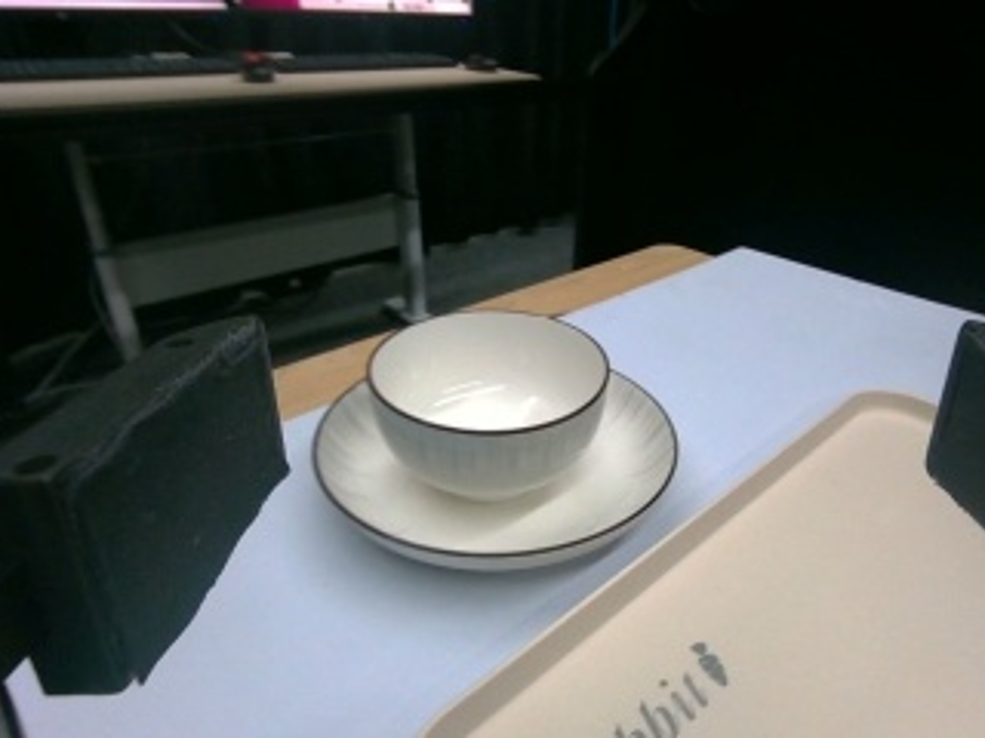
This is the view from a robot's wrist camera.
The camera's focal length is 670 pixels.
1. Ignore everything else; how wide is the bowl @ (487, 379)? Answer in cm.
9.9 cm
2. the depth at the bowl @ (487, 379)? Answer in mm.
373 mm
